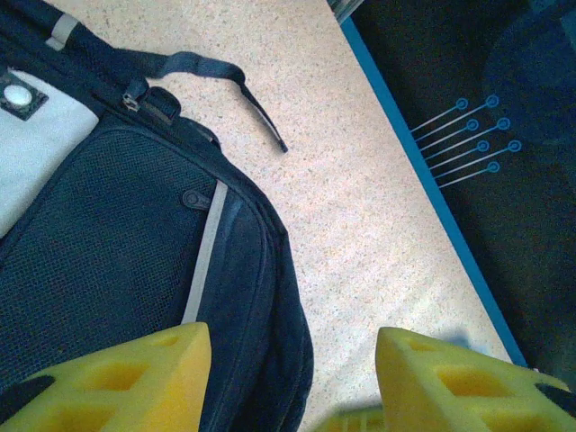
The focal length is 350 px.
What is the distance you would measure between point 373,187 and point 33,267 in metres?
0.419

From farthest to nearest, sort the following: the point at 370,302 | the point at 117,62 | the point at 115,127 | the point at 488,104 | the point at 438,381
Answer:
the point at 488,104, the point at 370,302, the point at 117,62, the point at 115,127, the point at 438,381

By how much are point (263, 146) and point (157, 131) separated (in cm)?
17.0

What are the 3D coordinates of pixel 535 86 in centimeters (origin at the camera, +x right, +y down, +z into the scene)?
(33.5, -17.4, 46.9)

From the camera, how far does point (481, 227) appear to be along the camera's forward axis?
596 mm

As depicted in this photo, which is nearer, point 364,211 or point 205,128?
point 205,128

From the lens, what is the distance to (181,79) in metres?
0.380

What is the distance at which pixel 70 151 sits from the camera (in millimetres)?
227

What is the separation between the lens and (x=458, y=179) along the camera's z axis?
591mm

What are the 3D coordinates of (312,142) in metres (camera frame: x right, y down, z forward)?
(0.033, -0.096, 0.465)

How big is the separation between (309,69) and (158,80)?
0.225 meters

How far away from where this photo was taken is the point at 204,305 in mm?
242

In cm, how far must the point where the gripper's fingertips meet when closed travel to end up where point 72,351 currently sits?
16.3

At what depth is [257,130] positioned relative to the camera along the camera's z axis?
0.420 metres

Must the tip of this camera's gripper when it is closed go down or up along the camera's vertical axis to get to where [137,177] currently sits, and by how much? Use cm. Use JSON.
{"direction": "up", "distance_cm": 6.0}

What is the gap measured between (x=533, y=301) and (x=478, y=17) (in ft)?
1.507

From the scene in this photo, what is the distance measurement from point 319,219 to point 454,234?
303 mm

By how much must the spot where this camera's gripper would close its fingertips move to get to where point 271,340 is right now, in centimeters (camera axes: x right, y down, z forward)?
(-1.5, 7.0, 19.9)

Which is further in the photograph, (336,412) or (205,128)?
(205,128)

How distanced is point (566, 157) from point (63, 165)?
23.16 inches

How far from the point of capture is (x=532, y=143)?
498 mm

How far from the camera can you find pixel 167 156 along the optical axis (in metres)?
0.260

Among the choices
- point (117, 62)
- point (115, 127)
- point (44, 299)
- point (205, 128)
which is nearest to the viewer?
point (44, 299)

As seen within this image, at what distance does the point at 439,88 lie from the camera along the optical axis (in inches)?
21.82

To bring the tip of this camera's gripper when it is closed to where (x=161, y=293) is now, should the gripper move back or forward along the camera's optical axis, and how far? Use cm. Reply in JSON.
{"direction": "forward", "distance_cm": 13.7}

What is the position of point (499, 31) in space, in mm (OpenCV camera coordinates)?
(288, -251, 471)

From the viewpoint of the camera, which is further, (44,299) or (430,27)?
(430,27)
